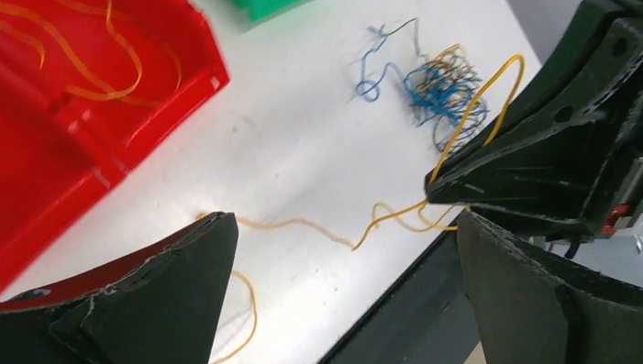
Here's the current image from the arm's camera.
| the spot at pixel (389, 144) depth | 46.9 centimetres. |
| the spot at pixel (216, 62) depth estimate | 34.0 centimetres. |
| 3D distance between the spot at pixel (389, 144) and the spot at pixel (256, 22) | 20.1 centimetres. |
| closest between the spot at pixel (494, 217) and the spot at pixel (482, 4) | The spot at pixel (494, 217). |
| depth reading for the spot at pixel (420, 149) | 48.9 centimetres. |
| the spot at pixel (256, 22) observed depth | 41.7 centimetres. |
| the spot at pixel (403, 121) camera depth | 48.3 centimetres. |
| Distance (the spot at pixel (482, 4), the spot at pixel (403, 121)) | 26.5 centimetres. |
